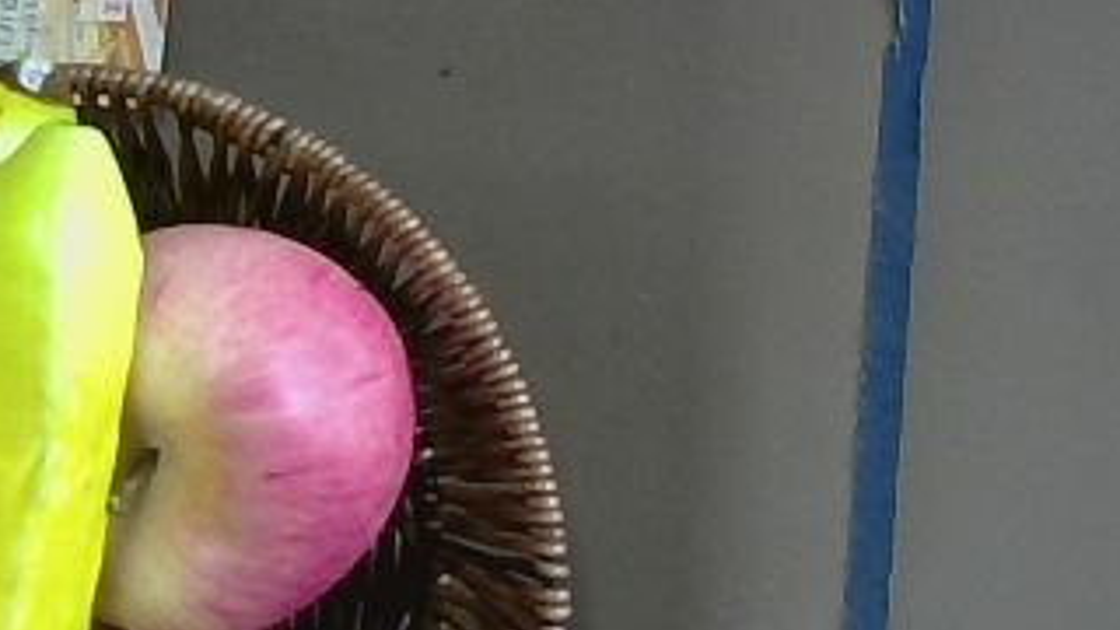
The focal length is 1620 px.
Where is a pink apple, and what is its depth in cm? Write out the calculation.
Location: (274, 404)
Endpoints: (125, 423), (406, 460)
Size in pixels = √((406 − 125)² + (460 − 423)²) = 283 px
Physical size ≈ 5.6 cm
Depth = focal length × physical size / size in pixels = 1620 × 5.6 / 283 = 32.1 cm
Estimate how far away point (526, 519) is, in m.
0.342
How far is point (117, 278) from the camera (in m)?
0.294
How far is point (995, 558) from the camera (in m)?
0.373
